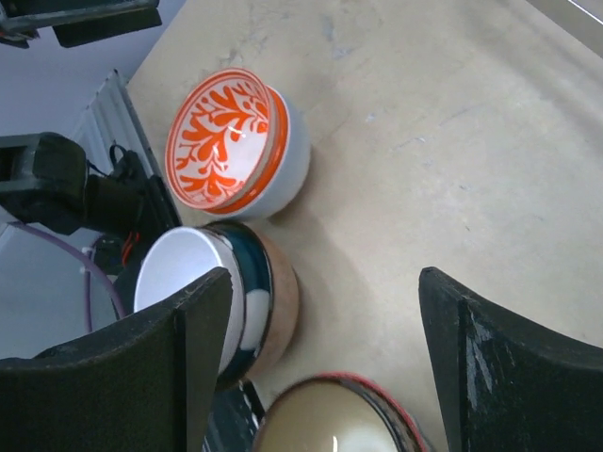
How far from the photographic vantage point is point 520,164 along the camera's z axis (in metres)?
0.260

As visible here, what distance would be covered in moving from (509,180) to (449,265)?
0.068 metres

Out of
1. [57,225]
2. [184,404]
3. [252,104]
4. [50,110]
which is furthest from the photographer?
[50,110]

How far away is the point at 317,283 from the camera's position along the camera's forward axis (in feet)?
1.106

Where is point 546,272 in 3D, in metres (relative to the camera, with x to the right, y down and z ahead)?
(0.147, 0.028, 0.235)

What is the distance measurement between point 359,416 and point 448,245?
12.7cm

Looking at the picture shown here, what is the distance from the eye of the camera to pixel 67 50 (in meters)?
0.636

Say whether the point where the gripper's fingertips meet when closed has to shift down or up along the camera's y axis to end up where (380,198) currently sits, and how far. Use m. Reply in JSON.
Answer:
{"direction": "up", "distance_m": 0.040}

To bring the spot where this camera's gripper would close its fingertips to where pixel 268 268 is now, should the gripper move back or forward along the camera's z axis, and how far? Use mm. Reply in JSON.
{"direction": "forward", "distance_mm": 138}

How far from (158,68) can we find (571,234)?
1.855 ft

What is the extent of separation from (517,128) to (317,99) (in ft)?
0.615

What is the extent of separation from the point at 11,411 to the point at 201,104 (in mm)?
333

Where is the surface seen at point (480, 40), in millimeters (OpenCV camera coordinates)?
(135, -140, 300)

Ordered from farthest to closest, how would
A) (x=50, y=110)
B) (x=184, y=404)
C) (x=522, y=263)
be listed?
(x=50, y=110)
(x=522, y=263)
(x=184, y=404)

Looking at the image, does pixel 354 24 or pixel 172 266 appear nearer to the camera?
pixel 172 266

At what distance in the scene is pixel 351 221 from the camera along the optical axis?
1.086 feet

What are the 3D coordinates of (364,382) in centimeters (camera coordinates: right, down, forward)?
(3.5, 8.8, 22.5)

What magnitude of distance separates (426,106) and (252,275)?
185 mm

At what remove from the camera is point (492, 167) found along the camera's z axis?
0.271 meters

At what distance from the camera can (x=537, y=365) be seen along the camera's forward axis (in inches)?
2.47

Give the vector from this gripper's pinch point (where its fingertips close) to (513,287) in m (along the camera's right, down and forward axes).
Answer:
(0.123, 0.021, 0.095)

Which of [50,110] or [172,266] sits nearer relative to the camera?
[172,266]

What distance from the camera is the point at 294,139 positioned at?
1.046ft

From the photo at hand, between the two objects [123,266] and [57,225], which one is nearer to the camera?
[57,225]

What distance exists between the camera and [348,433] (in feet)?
0.753

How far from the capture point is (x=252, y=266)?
283mm

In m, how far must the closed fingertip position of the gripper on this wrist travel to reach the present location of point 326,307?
0.183
